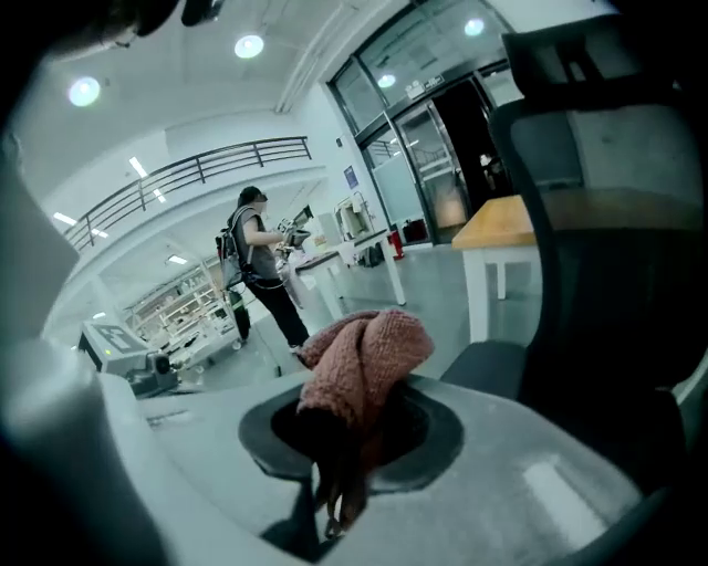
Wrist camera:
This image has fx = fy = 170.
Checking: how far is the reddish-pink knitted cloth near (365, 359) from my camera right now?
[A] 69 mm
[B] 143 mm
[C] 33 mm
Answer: [A]
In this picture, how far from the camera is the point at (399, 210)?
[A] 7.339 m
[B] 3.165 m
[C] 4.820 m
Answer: [B]
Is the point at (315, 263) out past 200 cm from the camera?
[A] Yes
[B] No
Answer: [B]
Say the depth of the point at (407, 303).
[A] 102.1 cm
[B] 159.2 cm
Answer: [B]
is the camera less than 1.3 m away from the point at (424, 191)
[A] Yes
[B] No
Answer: [B]
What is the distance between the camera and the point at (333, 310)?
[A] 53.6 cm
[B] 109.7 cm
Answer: [B]
